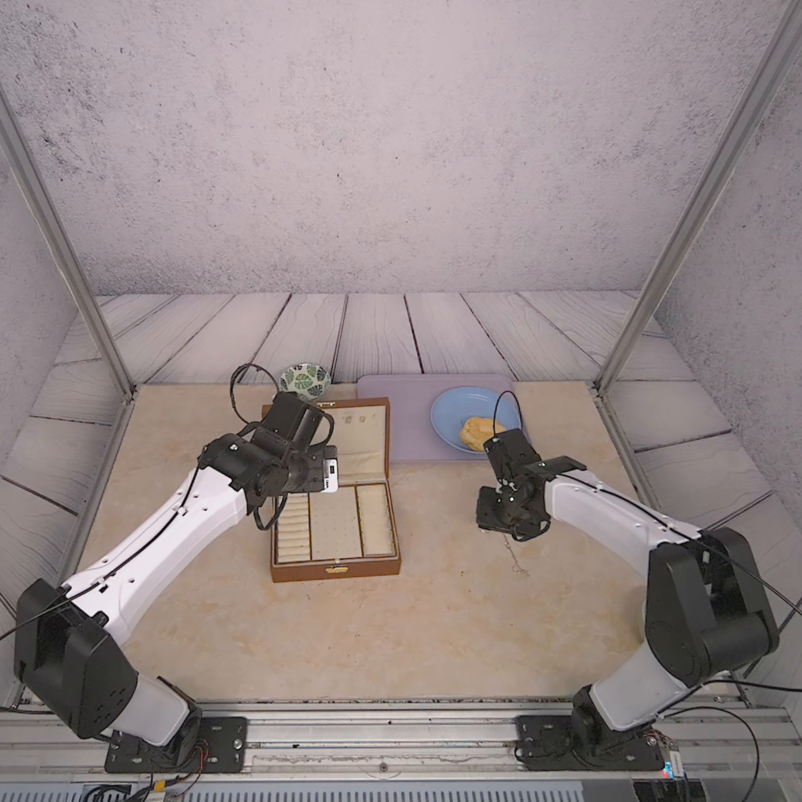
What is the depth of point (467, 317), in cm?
112.3
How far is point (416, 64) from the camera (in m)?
0.775
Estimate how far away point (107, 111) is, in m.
0.823
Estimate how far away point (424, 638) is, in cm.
85.3
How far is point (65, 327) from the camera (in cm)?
102.3
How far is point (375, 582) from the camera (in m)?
0.910
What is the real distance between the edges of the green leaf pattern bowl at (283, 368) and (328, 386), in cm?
11.7
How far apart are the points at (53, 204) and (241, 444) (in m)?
0.689
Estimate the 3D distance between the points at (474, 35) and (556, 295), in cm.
52.3
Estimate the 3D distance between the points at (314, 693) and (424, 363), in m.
0.755
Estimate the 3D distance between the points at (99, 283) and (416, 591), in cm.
88.6
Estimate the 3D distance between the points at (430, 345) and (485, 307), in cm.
15.0
